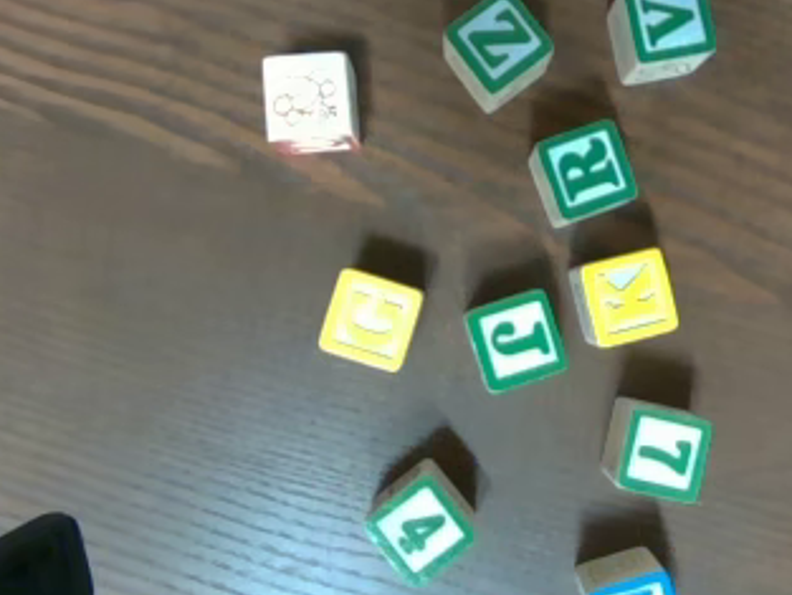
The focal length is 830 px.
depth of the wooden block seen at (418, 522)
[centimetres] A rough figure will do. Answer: approximately 29 centimetres
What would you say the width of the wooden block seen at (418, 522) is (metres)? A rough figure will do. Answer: approximately 0.03 metres
